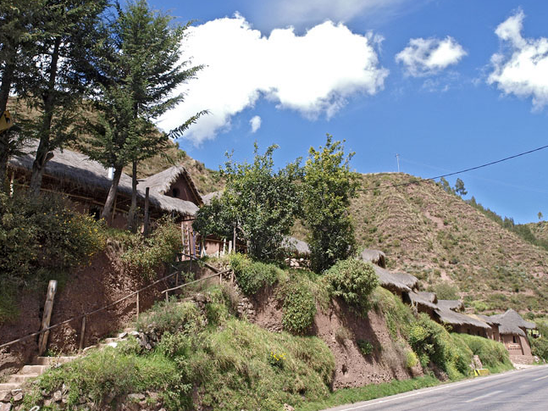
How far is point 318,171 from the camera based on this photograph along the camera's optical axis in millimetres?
24345

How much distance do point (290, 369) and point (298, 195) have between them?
8.91 metres

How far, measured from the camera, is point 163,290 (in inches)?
624

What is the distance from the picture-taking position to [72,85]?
16.3m

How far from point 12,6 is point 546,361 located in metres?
71.9

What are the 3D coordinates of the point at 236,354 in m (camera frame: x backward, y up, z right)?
(-14.72, -5.50, -1.38)

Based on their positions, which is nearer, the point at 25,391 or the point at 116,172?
the point at 25,391

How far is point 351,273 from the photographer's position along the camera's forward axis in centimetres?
2161

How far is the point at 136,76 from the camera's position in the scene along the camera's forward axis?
1746 centimetres

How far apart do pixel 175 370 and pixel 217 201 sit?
10363mm

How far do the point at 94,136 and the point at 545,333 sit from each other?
6943cm

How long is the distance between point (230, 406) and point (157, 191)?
1510cm

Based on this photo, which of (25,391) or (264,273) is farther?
(264,273)

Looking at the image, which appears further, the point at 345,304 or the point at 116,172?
the point at 345,304

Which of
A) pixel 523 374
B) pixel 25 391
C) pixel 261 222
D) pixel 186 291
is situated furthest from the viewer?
pixel 523 374

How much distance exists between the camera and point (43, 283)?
38.2ft

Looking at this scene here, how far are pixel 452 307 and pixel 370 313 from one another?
98.9 ft

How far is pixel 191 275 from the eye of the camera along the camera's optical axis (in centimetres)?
1649

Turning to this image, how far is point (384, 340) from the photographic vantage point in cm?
2368

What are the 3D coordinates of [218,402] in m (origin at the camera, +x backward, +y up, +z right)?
(-13.08, -6.47, -1.81)

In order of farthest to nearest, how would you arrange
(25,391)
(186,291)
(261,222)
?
1. (261,222)
2. (186,291)
3. (25,391)

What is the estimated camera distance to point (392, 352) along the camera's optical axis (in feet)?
77.8

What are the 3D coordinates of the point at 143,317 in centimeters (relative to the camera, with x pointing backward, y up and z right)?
(-1271, -357, -417)
